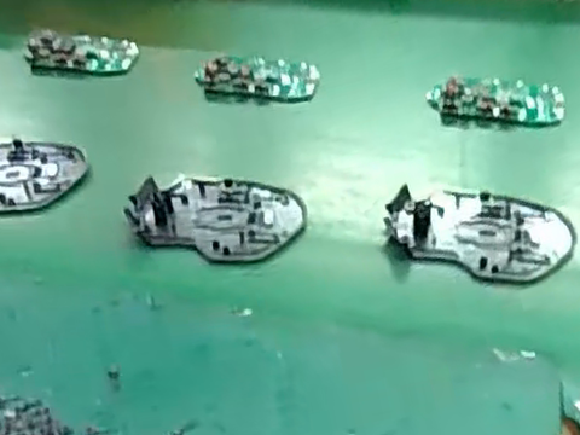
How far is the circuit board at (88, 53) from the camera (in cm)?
69.7
